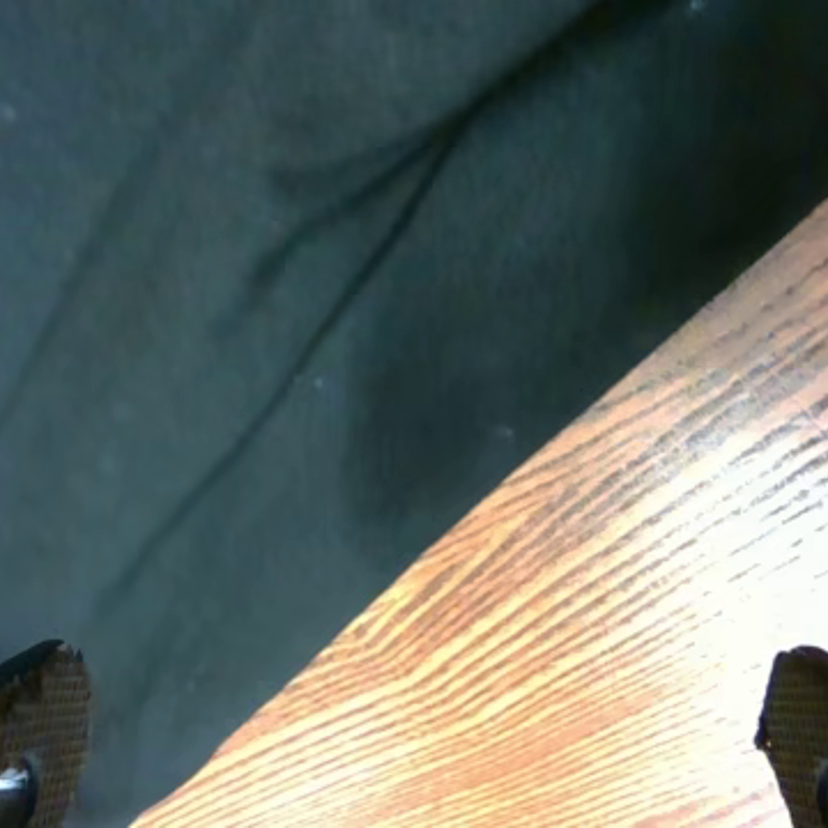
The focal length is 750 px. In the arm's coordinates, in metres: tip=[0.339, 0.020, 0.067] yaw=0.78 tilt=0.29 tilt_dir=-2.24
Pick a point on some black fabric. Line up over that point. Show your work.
Black fabric: at (180, 274)
Going straight down, the gripper lands at: (529, 424)
Offset right in the picture ≈ -0.082 m
Offset up in the picture ≈ 0.025 m
Picture right, in the arm's axes = (cos(yaw), sin(yaw)) = (cos(0.78), sin(0.78)) = (0.711, 0.703)
Picture up, in the arm's axes = (-sin(yaw), cos(yaw)) = (-0.703, 0.711)
Move = offset right × picture right + offset up × picture up = -0.082 × (0.711, 0.703) + 0.025 × (-0.703, 0.711) = (-0.076, -0.040) m
New position = tip + move = (0.339, 0.020) + (-0.076, -0.040) = (0.263, -0.020) m
Length of the move = √((-0.076)² + (-0.040)²) = 0.086 m
Lined up already (within 0.02 m)? 0.086 ≥ 0.02, so no
